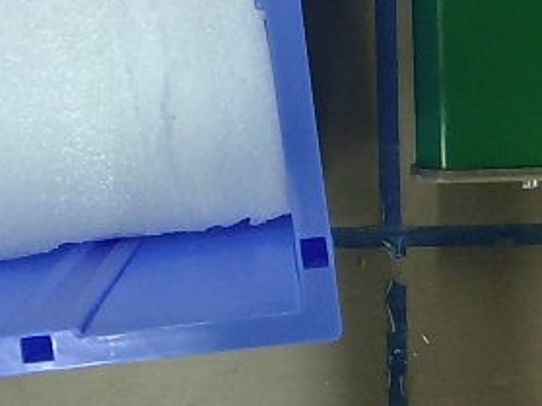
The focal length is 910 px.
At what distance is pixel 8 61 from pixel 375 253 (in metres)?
0.189

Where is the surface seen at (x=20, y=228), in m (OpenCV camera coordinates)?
(-0.110, 0.011, 0.397)

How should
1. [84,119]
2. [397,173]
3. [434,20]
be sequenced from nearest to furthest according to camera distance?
[434,20]
[84,119]
[397,173]

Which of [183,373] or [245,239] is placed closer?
[245,239]

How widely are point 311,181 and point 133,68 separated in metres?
0.128

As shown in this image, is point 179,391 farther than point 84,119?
Yes

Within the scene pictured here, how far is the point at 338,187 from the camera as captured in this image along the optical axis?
427 millimetres

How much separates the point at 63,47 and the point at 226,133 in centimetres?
7.9

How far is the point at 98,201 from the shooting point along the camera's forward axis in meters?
0.395

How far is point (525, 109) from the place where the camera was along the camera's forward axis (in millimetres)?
346

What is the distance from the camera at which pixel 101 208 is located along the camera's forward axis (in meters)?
0.395

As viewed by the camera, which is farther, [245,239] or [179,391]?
[179,391]

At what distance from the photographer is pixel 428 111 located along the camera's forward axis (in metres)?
0.349

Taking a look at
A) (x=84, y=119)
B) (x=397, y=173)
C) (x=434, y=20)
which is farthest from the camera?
(x=397, y=173)

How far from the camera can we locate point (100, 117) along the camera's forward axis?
0.387 meters

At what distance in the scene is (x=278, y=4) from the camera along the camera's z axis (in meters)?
0.279

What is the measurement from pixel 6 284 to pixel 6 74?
8.9 centimetres

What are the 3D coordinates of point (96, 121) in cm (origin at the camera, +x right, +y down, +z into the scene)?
(-7.5, -3.5, 38.7)

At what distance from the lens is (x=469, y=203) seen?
42.7cm

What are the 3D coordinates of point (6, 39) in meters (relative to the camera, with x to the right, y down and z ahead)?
(-0.113, -0.070, 0.380)

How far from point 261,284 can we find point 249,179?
0.253 ft

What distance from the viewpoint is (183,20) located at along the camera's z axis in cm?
37.9

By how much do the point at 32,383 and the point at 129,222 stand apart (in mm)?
110
